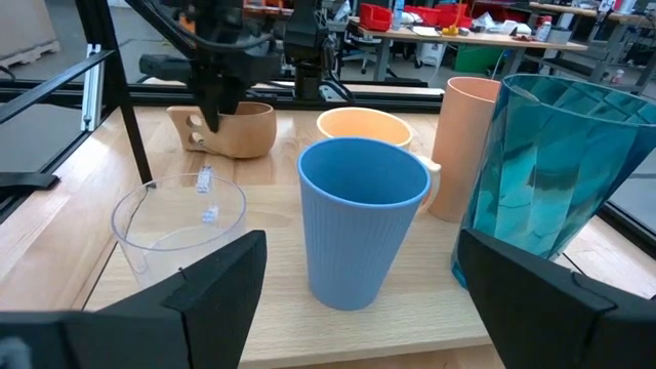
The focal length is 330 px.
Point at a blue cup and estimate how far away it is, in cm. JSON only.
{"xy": [365, 179], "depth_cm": 24.8}
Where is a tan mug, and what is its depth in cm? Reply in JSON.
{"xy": [242, 139], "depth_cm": 46.4}
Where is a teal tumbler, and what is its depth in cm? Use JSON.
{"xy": [570, 141], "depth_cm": 17.4}
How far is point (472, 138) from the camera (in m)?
0.29
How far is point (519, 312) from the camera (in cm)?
7.7
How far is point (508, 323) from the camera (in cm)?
8.1
